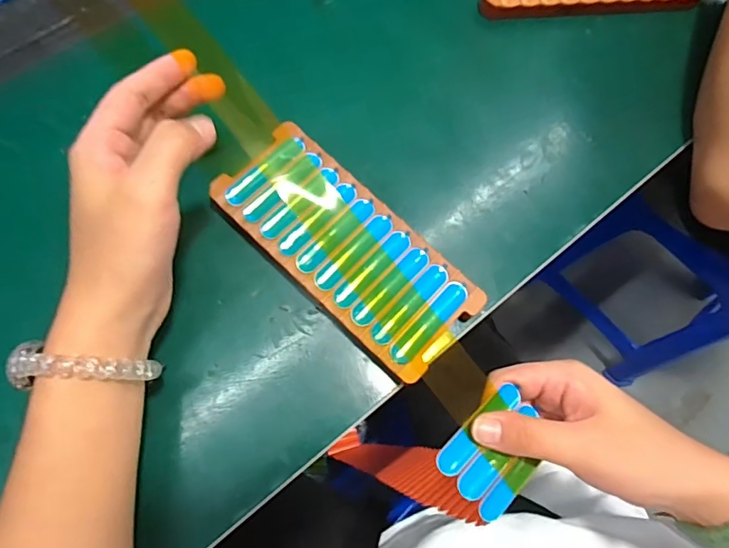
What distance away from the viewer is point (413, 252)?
31.0 centimetres

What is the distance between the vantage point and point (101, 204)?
0.220 metres

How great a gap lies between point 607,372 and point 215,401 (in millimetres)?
1006

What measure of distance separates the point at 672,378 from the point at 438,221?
1018 mm

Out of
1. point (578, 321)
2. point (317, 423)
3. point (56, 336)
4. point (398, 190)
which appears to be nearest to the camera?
point (56, 336)

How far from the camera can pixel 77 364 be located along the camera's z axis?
0.717 feet

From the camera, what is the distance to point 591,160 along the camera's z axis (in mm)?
350

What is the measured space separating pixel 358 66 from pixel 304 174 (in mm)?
103

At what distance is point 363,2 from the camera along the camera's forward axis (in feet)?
1.246

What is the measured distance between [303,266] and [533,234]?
0.513 ft

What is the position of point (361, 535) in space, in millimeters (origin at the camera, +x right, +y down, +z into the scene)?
(-3, 242, 458)

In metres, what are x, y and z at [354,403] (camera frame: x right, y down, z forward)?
(-0.006, 0.077, 0.296)

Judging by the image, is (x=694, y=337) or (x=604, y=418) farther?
(x=694, y=337)

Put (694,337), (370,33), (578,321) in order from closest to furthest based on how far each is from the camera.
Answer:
1. (370,33)
2. (694,337)
3. (578,321)

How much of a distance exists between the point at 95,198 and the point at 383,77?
0.732ft

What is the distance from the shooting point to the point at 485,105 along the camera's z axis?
1.193ft

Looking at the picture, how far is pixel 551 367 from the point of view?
0.904 feet

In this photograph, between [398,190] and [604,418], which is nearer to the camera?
[604,418]

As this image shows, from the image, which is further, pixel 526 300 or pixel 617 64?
pixel 526 300

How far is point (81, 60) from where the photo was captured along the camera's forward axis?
0.361 metres

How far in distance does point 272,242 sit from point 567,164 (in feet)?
0.698

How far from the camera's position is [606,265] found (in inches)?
44.47

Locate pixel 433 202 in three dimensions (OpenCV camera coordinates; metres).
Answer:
(0.047, -0.049, 0.339)
